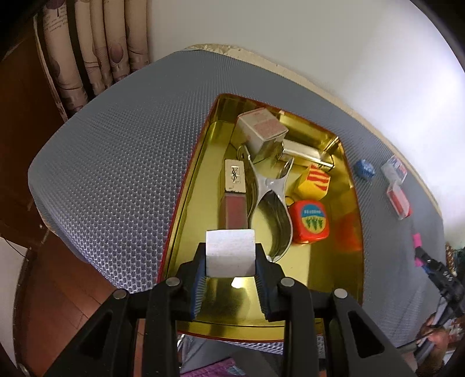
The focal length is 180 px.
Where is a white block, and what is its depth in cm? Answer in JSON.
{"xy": [230, 250], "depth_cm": 10.5}
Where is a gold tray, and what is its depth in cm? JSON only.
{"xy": [330, 263], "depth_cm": 17.3}
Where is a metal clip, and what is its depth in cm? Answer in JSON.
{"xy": [265, 190], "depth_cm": 17.0}
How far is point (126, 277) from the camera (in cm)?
13.6
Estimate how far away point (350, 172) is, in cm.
17.8
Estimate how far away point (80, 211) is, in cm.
15.0
